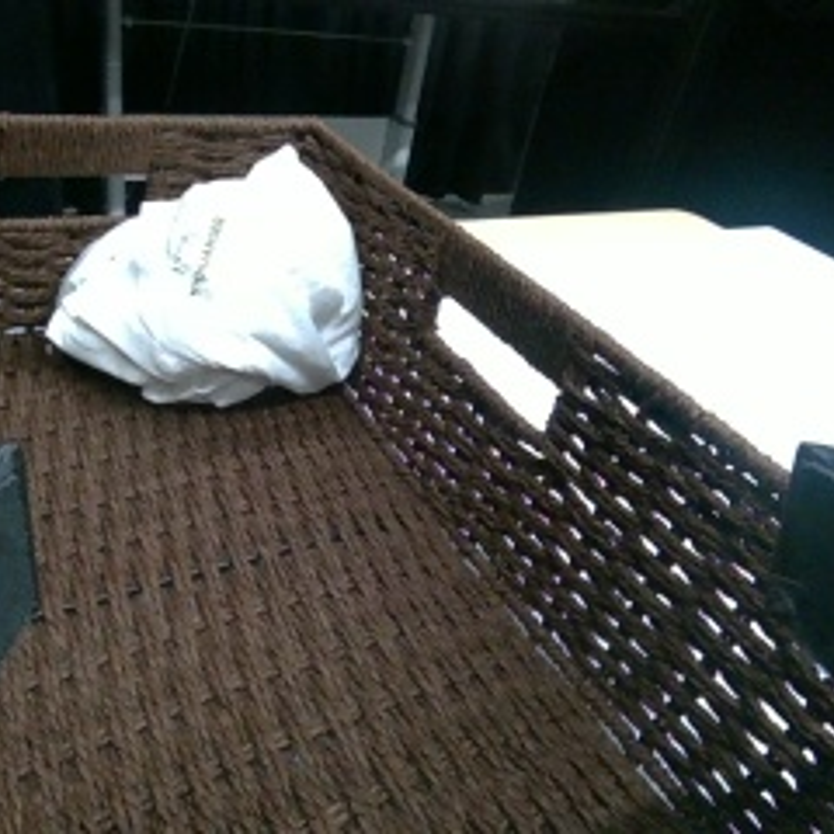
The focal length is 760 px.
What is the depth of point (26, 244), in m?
0.373
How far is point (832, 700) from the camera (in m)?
0.191
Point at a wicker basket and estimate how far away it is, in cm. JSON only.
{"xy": [411, 620], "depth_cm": 28.4}
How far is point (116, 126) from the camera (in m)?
0.360
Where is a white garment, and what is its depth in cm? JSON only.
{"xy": [206, 311], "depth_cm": 33.0}
